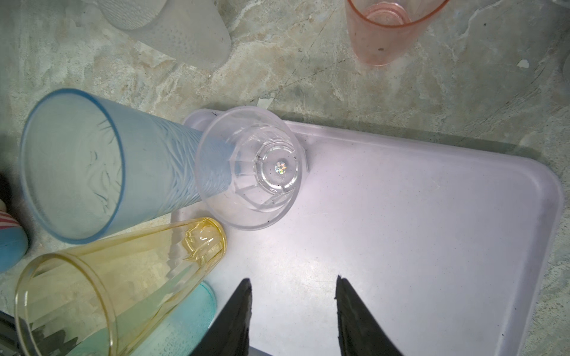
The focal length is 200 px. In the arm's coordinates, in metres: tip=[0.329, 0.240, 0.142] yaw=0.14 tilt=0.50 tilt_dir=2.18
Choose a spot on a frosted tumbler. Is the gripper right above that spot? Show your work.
Frosted tumbler: pixel (386, 39)
Where the gripper would land: (318, 220)
Error right in the picture ≈ 0.054 m
Error up in the picture ≈ 0.141 m
Picture right, in the arm's axes = (cos(yaw), sin(yaw)) = (cos(0.14), sin(0.14)) = (0.990, 0.140)
Picture up, in the arm's axes = (-sin(yaw), cos(yaw)) = (-0.140, 0.990)
Move = error right × picture right + error up × picture up = 0.054 × (0.990, 0.140) + 0.141 × (-0.140, 0.990) = (0.034, 0.147) m
Goal = tip + move = (0.329, 0.240) + (0.034, 0.147) = (0.363, 0.387) m
Distance to move = √(0.034² + 0.147²) = 0.151 m
Lined up (within 0.02 m)? 0.151 ≥ 0.02, so no
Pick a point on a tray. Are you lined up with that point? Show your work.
Tray: pixel (430, 221)
Where the gripper would land: (318, 220)
Error right in the picture ≈ 0.110 m
Error up in the picture ≈ 0.006 m
Picture right, in the arm's axes = (cos(yaw), sin(yaw)) = (cos(0.14), sin(0.14)) = (0.990, 0.140)
Picture up, in the arm's axes = (-sin(yaw), cos(yaw)) = (-0.140, 0.990)
Move = error right × picture right + error up × picture up = 0.110 × (0.990, 0.140) + 0.006 × (-0.140, 0.990) = (0.108, 0.021) m
Goal = tip + move = (0.329, 0.240) + (0.108, 0.021) = (0.437, 0.261) m
Distance to move = √(0.108² + 0.021²) = 0.110 m
Lined up (within 0.02 m)? 0.110 ≥ 0.02, so no
